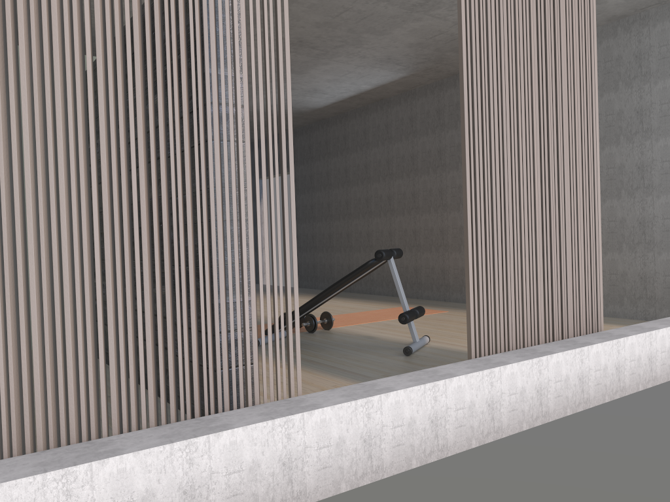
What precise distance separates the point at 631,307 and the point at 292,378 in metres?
4.32

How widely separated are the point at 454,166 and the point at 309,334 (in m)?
3.12

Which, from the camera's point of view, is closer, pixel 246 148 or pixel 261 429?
pixel 261 429

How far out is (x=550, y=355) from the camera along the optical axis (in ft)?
8.88

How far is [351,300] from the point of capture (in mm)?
7832

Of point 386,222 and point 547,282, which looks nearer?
point 547,282

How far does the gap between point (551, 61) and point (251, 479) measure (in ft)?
8.38

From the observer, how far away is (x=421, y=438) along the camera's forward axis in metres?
2.24

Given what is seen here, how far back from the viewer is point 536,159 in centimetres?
298

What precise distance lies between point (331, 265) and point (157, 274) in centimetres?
749

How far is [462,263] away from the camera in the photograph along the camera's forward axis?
7.02 meters

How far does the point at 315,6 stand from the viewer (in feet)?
15.7

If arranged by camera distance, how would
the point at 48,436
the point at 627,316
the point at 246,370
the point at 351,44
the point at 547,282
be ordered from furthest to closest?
the point at 351,44 > the point at 627,316 > the point at 547,282 > the point at 246,370 > the point at 48,436

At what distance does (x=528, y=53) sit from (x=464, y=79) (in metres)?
0.52

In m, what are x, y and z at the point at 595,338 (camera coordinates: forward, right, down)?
(3.08, 1.38, 0.46)

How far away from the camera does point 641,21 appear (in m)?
5.17

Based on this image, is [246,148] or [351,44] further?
[351,44]

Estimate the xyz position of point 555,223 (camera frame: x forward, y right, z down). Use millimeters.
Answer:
(3091, 1177, -148)

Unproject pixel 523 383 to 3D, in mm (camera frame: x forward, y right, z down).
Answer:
(2594, 844, 592)

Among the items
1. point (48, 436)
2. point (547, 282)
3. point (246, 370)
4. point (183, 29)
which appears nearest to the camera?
point (48, 436)

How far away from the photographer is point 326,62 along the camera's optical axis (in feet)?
20.8

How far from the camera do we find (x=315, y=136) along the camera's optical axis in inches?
377

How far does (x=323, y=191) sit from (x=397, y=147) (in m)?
1.89
